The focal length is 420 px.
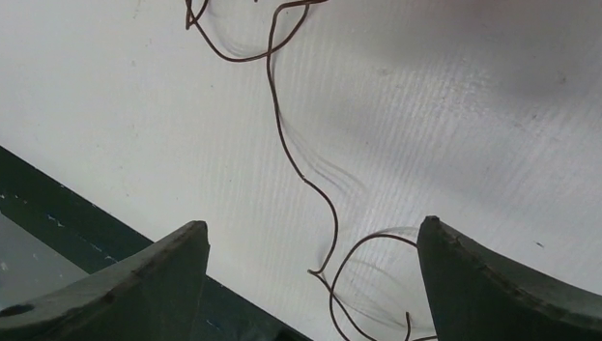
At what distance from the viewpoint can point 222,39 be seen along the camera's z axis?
24.1cm

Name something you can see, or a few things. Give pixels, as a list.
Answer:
- dark cable (271,69)

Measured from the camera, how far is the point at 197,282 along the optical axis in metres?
0.134

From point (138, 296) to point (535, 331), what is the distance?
7.9 centimetres

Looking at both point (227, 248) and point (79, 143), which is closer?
point (227, 248)

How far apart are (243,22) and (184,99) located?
7.7 centimetres

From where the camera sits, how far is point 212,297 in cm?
38.8

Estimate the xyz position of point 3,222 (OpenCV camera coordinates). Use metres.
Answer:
(-0.401, 0.070, 0.564)

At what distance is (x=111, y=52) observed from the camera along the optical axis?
29.3 cm

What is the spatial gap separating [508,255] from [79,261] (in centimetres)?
47.4

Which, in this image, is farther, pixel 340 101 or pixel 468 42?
pixel 340 101

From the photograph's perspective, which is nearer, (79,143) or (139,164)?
(139,164)

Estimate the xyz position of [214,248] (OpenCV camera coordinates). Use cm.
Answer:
(-7.3, 6.5, 34.7)

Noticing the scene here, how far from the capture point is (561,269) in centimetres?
20.4

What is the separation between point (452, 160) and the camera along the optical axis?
206mm

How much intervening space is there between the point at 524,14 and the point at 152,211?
0.315 metres

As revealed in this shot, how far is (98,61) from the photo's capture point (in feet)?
0.998

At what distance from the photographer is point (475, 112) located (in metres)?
0.189
